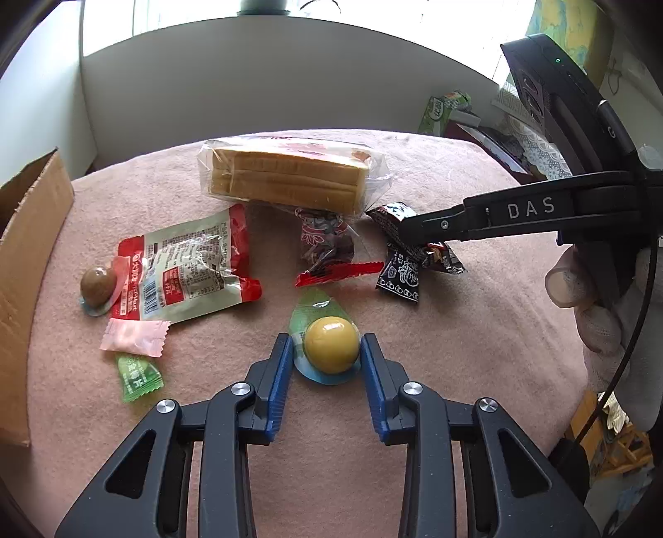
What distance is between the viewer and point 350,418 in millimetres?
109

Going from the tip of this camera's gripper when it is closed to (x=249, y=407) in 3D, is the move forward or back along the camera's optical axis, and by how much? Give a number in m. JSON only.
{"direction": "back", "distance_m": 0.056}

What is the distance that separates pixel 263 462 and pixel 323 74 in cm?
81.6

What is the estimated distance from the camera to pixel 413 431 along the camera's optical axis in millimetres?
64

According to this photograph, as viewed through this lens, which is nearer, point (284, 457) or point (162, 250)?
point (284, 457)

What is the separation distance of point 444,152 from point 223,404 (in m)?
0.407

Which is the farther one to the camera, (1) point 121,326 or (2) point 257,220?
(2) point 257,220

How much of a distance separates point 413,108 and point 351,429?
98.6 cm

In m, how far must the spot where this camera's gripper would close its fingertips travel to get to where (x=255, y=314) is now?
0.041

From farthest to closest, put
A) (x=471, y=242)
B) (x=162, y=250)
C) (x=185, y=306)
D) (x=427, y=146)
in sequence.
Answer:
(x=427, y=146) → (x=471, y=242) → (x=162, y=250) → (x=185, y=306)

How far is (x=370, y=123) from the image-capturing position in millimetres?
763

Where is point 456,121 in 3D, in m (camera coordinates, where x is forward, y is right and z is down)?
(0.705, 0.464, -0.552)

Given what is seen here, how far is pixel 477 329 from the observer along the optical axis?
150mm

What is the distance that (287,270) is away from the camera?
6.13 inches

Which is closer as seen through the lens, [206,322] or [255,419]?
[255,419]

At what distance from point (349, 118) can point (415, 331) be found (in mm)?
797

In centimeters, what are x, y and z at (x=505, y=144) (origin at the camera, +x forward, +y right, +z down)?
(80.7, 78.4, -57.8)

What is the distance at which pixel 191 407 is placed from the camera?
7.0cm

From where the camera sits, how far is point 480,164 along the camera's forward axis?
0.341 m

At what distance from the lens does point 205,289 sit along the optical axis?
0.430 ft

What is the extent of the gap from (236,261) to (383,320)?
93 millimetres

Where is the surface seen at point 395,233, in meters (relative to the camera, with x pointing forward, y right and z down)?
(0.173, 0.048, -0.029)

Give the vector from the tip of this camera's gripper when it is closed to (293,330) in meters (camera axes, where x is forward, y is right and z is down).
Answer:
(-0.001, -0.017, -0.006)

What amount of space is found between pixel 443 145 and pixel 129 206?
434 mm

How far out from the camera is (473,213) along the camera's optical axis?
0.088 m

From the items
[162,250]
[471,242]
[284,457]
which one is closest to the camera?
[284,457]

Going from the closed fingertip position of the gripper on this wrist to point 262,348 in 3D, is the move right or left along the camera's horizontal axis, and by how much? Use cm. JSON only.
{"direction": "left", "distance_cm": 3.3}
